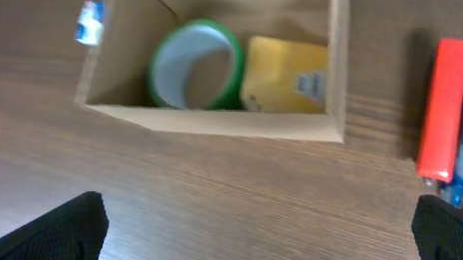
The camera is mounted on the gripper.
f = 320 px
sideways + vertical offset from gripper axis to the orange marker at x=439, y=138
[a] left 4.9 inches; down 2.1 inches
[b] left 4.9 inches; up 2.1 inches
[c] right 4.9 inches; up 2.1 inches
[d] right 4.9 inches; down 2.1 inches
d
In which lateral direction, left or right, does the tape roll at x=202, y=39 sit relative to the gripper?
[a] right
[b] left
b
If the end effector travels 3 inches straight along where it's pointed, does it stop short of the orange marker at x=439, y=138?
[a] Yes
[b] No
a
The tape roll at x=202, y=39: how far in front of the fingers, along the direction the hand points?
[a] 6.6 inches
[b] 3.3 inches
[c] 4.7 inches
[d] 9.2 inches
d
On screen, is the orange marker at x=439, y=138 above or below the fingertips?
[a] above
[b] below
a
